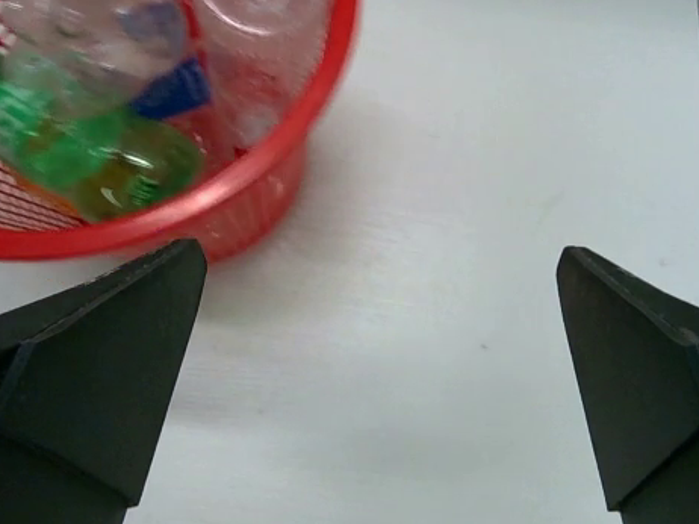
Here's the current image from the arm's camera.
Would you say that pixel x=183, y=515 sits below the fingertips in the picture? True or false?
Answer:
true
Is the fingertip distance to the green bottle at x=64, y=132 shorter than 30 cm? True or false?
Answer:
true
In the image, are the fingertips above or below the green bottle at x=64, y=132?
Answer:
below
